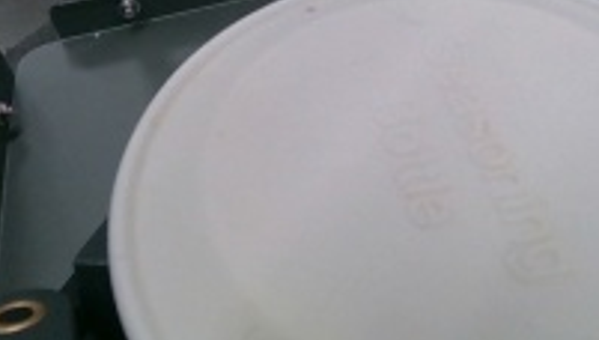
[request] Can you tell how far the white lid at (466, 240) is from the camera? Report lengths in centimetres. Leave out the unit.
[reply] 6.8
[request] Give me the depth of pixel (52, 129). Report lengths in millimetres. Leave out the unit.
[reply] 271
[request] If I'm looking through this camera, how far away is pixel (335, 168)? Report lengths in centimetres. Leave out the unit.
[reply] 7.4
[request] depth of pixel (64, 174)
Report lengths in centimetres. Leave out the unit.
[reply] 25.4
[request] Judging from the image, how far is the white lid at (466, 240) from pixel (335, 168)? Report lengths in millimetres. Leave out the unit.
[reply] 17
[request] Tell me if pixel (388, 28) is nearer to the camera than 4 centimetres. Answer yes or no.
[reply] no
